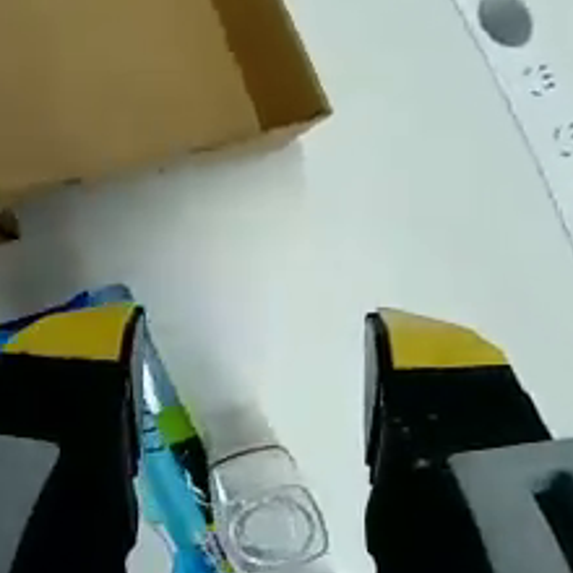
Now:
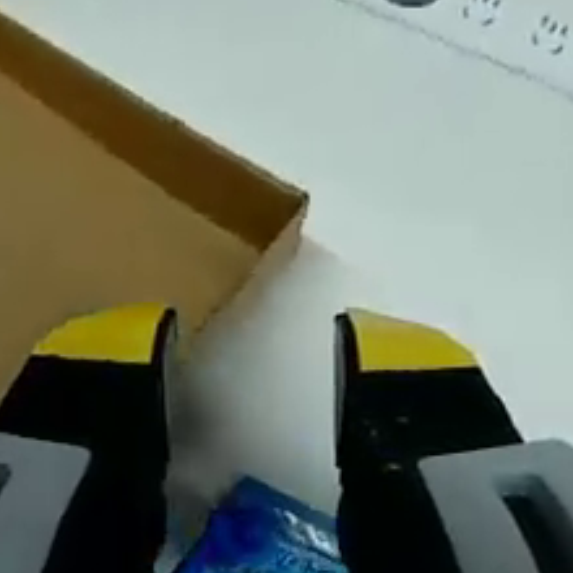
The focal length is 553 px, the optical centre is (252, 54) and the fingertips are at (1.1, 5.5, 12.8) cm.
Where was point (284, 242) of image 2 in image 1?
[285, 133]
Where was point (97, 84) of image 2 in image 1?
out of view
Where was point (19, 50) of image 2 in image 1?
out of view
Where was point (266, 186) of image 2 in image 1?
[309, 86]
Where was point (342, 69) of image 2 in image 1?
[412, 41]
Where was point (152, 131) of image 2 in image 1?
out of view
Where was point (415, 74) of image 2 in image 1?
[459, 86]
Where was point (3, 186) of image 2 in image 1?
out of view
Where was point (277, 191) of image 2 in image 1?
[313, 95]
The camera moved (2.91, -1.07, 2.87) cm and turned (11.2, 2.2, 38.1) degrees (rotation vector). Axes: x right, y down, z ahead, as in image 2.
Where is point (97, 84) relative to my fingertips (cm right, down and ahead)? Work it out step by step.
In image 1: out of view, so can't triangulate
Depth ≈ 26.5 cm
Right of the camera ≈ -7.6 cm
Down from the camera ≈ 1.5 cm
From the fingertips = (right, down, depth) − fingertips = (-7.6, 1.5, 26.5) − (1.1, 5.5, 12.8) = (-8.7, -4.0, 13.7) cm
Is that point where the fingertips would close? no
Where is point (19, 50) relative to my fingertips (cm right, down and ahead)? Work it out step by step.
In image 1: out of view, so can't triangulate
Depth ≈ 30.3 cm
Right of the camera ≈ -13.6 cm
Down from the camera ≈ -0.2 cm
From the fingertips = (right, down, depth) − fingertips = (-13.6, -0.2, 30.3) − (1.1, 5.5, 12.8) = (-14.7, -5.7, 17.5) cm
Is that point where the fingertips would close? no
